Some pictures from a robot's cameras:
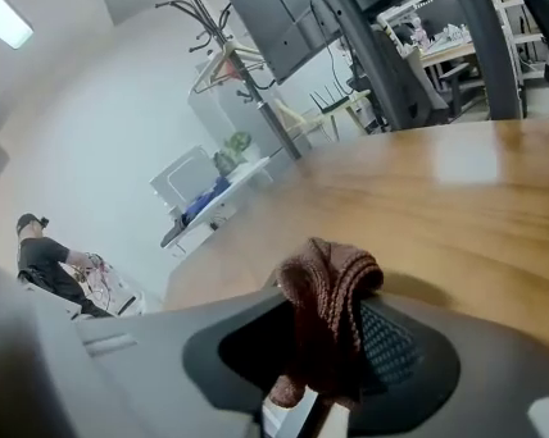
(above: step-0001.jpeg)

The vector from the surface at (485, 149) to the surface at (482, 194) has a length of 8.5 centimeters.
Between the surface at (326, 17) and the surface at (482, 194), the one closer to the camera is the surface at (482, 194).
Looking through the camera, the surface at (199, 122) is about 168.5 centimeters away.
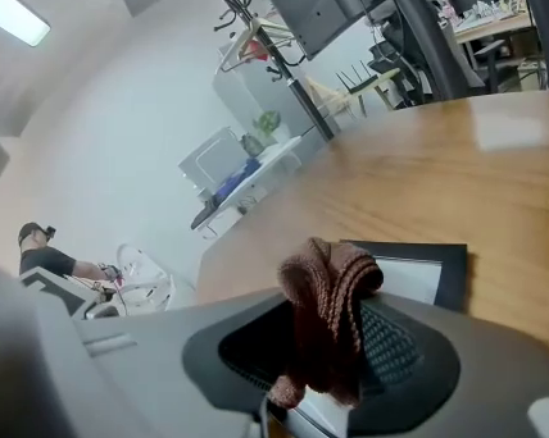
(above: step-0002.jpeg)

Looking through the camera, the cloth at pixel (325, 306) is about 9.0 centimeters away.
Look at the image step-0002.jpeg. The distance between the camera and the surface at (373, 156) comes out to 27.4 centimeters.
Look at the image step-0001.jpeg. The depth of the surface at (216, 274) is 35.7 centimeters.
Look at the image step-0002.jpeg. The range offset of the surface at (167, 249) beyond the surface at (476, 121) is 174.8 centimeters.
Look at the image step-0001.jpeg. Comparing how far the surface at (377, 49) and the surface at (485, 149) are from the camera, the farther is the surface at (377, 49).
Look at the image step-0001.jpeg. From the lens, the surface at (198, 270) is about 43.1 centimeters away.
